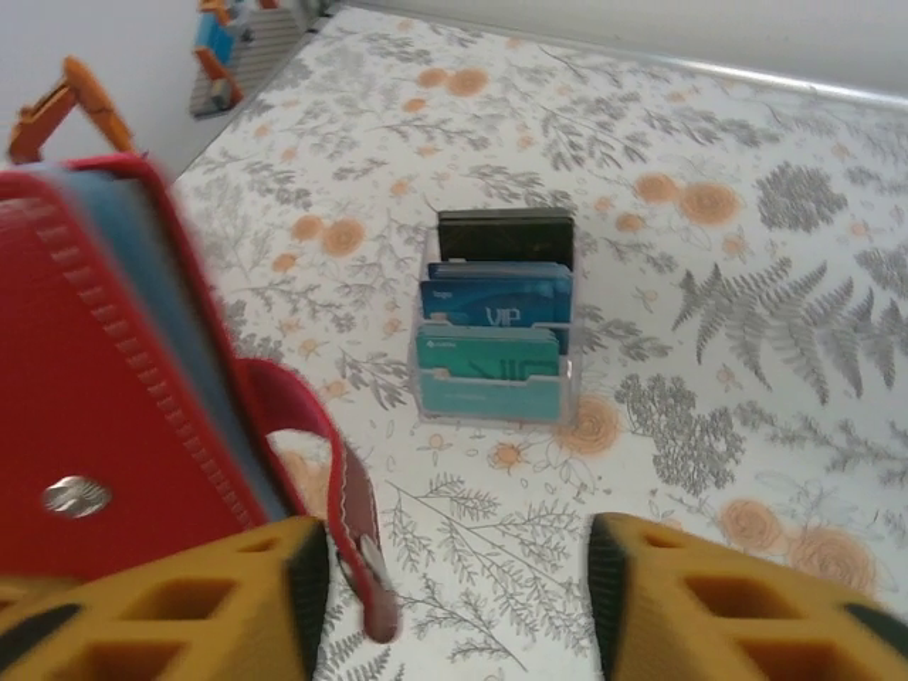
Query: Does aligning the hand with the red card holder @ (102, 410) involve moving right? Return JSON.
Result: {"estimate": false}
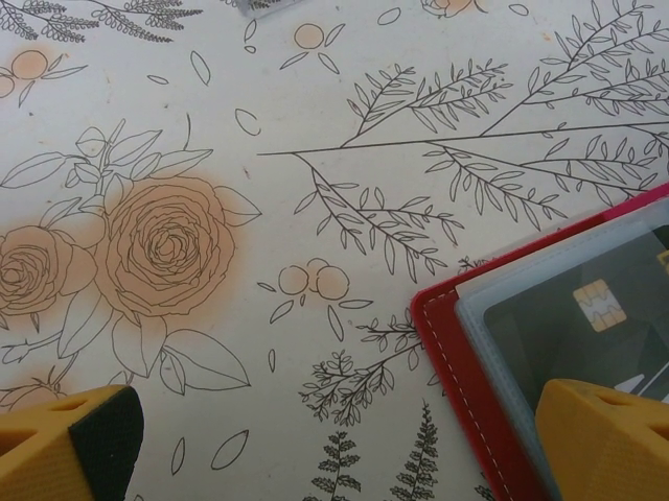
Query: Does aligning the hand with the red card holder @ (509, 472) involve moving right? Return JSON.
Result: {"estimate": true}
